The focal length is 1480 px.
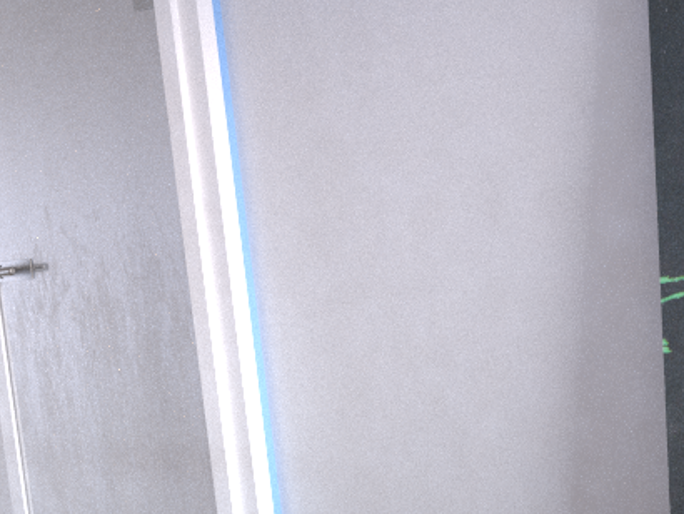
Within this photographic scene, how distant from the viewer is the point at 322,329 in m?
3.75

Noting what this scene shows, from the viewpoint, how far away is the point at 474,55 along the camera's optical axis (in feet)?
11.0

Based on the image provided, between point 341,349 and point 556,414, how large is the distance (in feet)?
2.13

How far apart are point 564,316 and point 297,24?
1.03 metres

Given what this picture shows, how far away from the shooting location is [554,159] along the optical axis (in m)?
3.24

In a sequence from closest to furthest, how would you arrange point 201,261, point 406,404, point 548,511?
point 548,511
point 406,404
point 201,261

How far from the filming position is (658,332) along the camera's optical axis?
310 cm

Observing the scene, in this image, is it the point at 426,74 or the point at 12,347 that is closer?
the point at 426,74

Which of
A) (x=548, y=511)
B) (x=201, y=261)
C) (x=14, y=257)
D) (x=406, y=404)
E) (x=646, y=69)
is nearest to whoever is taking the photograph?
(x=646, y=69)

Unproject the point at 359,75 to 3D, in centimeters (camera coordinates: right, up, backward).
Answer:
(4, 43, -359)

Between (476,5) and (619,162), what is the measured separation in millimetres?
504

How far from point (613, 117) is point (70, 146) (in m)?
1.66

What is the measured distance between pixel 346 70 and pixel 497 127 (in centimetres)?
47

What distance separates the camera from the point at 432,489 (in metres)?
3.55

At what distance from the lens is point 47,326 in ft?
14.0

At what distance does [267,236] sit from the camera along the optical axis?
12.6ft

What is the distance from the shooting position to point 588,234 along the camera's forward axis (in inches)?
126

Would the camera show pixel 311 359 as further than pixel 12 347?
No

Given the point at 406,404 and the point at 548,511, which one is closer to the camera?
the point at 548,511

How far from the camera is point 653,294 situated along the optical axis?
310 cm

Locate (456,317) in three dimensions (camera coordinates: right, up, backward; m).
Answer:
(0.27, -0.14, -3.46)

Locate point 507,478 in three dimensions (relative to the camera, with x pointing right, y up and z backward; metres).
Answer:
(0.38, -0.51, -3.40)

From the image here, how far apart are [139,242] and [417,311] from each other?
89 centimetres
